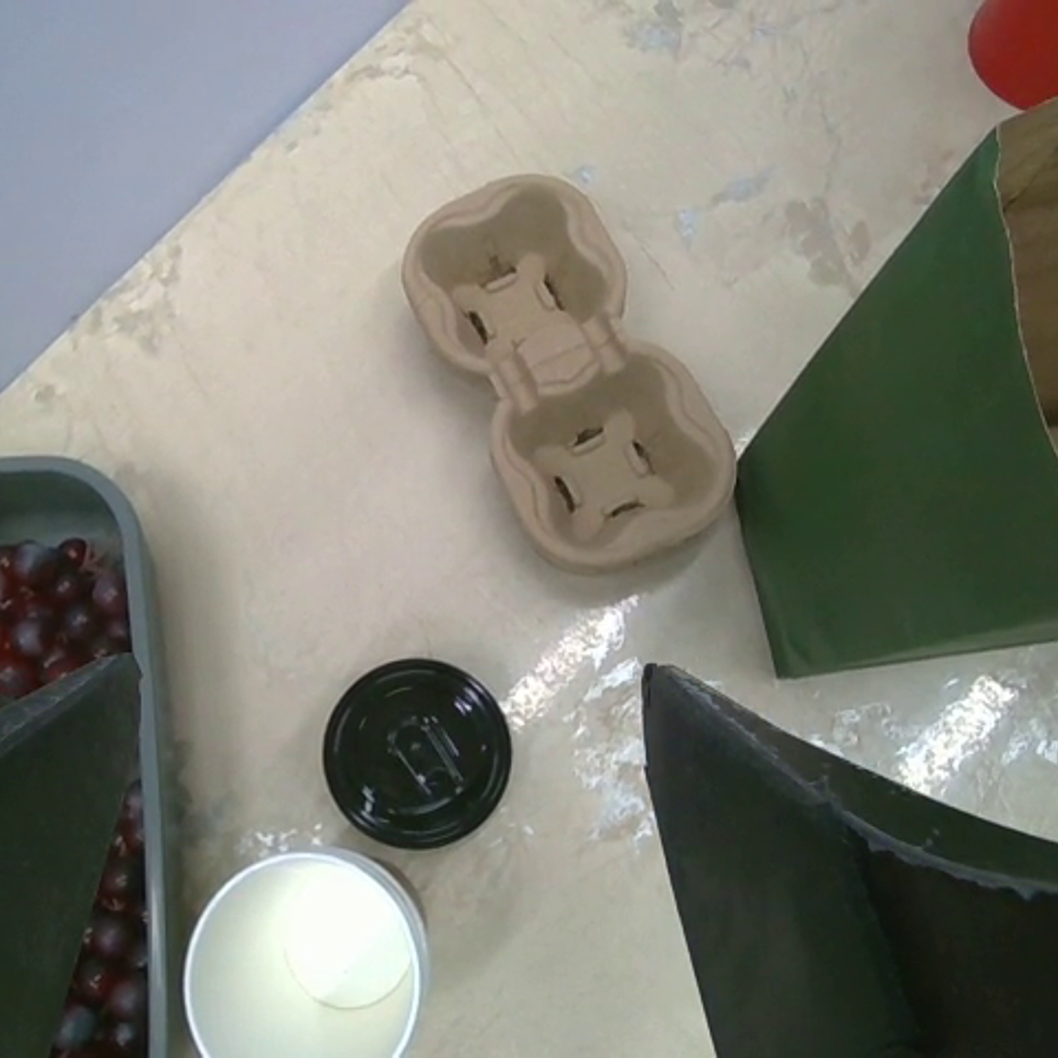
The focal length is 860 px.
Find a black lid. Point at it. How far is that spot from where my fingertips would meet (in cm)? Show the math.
Where the fingertips would meet: pixel (385, 678), depth ≈ 14.8 cm
Black lid: pixel (415, 759), depth ≈ 41.9 cm
Ahead = object depth − fingertip depth = 41.9 − 14.8 = 27.1 cm
Right of the fingertips ≈ 0.0 cm
Down from the fingertips ≈ 8.5 cm
Distance = √(ahead² + right² + down²) = √(27.1² + 0.0² + 8.5²) = 28.4 cm
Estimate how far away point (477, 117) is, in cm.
53.8
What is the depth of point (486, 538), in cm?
46.8
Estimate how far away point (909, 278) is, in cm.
23.0
